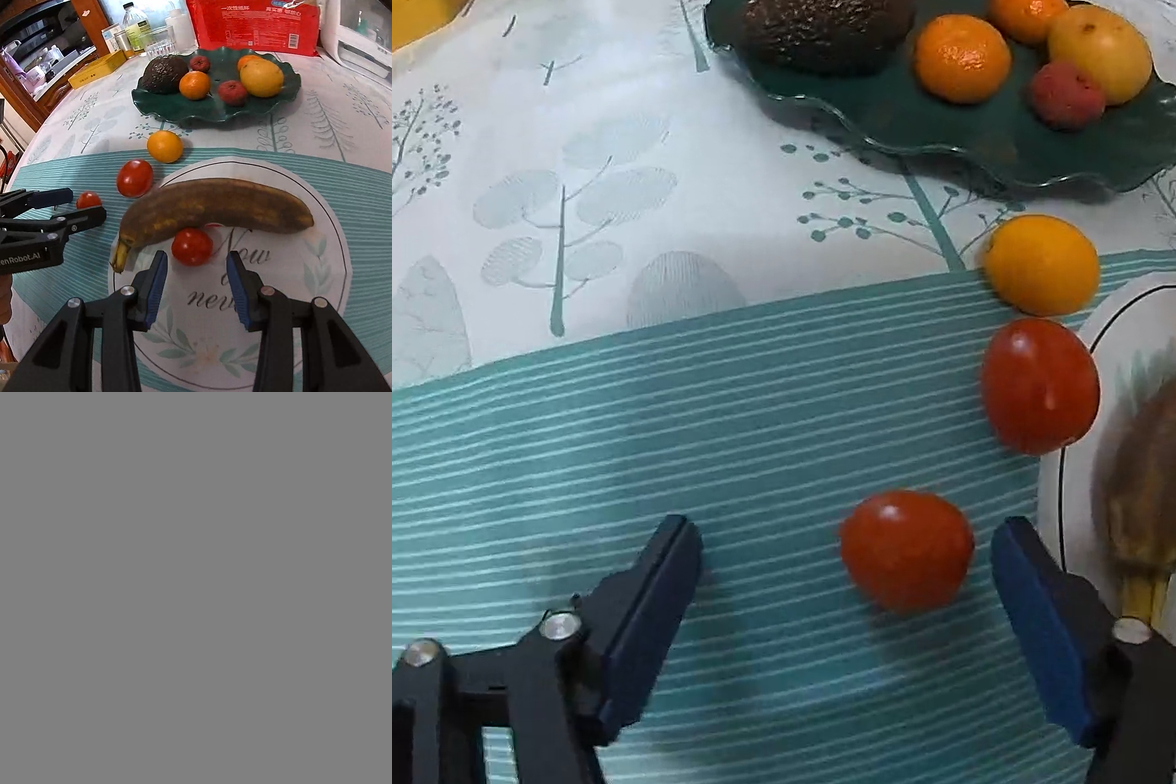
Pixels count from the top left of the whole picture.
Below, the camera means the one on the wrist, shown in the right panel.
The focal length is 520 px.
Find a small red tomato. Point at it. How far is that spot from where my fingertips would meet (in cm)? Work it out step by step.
Where the fingertips would meet: at (838, 527), depth ~ 13.1 cm
Small red tomato: at (905, 550), depth ~ 10.5 cm
Forward = object depth - fingertip depth = 10.5 - 13.1 = -2.6 cm
Right of the fingertips ~ 1.4 cm
Down from the fingertips ~ -0.2 cm
Total distance = sqrt(forward**2 + right**2 + down**2) = sqrt((-2.6)**2 + 1.4**2 + (-0.2)**2) = 3.0 cm
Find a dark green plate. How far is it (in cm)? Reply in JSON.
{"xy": [926, 133], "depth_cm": 17.3}
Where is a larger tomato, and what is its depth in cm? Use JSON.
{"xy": [1037, 384], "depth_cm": 12.1}
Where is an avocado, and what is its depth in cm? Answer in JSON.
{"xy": [831, 7], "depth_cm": 15.5}
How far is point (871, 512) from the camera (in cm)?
11.0
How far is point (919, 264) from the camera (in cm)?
16.2
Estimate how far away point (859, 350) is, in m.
0.15
